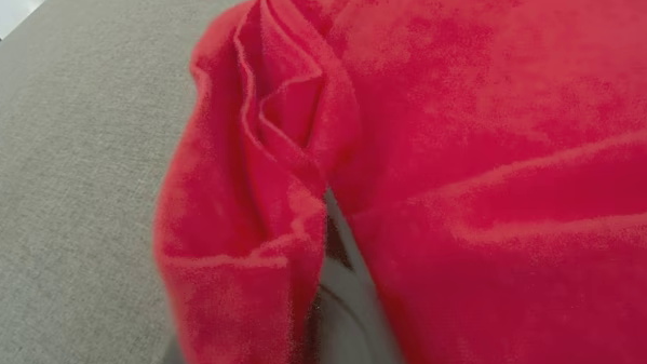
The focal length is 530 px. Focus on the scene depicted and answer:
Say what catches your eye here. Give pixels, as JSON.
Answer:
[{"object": "fabric", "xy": [637, 180]}]

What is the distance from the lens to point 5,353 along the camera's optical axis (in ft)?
0.657

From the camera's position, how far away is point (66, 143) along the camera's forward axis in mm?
278

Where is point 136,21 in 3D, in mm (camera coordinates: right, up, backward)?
(-125, 108, -347)

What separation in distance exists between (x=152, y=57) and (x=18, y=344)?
0.166m

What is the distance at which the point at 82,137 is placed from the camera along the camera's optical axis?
0.275 metres

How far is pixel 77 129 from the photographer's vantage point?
28.2 centimetres

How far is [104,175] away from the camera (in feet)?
0.793

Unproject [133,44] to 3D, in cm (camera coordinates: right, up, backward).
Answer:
(-11.8, 8.5, -32.1)

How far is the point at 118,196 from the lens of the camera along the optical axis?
227mm

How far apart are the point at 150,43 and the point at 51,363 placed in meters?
0.193

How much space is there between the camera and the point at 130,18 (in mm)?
354

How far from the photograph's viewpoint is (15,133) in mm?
318
